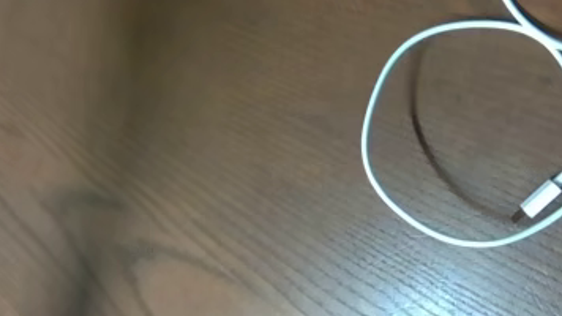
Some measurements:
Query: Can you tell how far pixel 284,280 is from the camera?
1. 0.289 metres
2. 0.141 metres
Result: 1
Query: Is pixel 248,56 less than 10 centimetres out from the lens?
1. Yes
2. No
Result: 2
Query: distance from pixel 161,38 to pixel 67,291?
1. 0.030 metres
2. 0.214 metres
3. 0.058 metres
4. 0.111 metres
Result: 2
